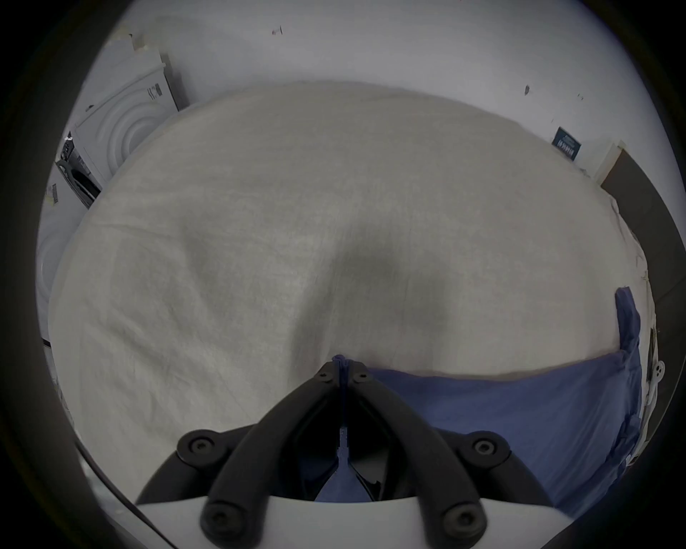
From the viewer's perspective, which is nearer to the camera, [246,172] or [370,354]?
[370,354]

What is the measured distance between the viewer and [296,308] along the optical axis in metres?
0.130

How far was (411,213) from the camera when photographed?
166 millimetres

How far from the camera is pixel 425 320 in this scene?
12.6 centimetres

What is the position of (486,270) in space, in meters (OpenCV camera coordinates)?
(0.119, -0.004, 0.142)

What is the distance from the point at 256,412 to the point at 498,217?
0.890 feet

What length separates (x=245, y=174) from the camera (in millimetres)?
198

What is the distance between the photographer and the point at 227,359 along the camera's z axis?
11.4cm

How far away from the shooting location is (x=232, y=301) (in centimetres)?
13.2

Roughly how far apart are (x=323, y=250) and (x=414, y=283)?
0.070 meters

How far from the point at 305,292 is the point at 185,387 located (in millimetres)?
117

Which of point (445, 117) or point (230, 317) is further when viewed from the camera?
point (445, 117)

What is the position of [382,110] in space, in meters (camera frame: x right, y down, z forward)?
(0.073, -0.313, 0.297)

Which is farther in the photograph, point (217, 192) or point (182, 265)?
point (217, 192)

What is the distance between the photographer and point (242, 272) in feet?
0.466

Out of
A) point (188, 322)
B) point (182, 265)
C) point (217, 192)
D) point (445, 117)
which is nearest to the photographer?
point (188, 322)

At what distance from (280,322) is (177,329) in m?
0.091

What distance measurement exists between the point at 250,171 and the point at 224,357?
7.83 inches

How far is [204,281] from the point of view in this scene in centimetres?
13.9

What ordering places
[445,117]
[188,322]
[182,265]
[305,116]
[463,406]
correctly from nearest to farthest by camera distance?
[463,406], [188,322], [182,265], [305,116], [445,117]

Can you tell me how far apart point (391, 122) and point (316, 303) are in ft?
1.029

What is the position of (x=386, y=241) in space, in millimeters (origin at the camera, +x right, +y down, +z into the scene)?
(33, -26, 153)

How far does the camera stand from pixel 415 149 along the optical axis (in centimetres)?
22.1
